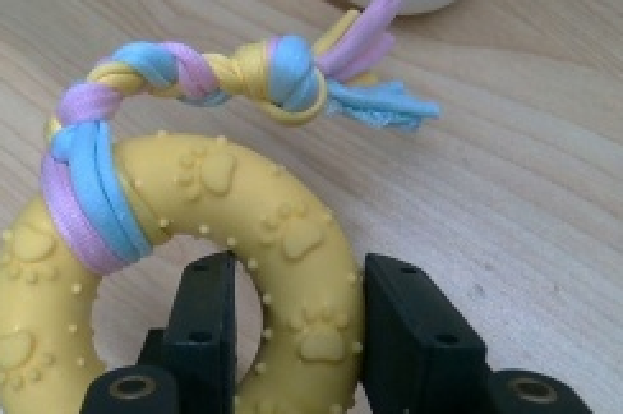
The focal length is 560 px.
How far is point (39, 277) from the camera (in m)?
0.09
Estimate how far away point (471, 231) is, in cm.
16.7
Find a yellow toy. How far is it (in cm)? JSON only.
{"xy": [144, 190], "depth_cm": 9.4}
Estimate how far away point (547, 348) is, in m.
0.16
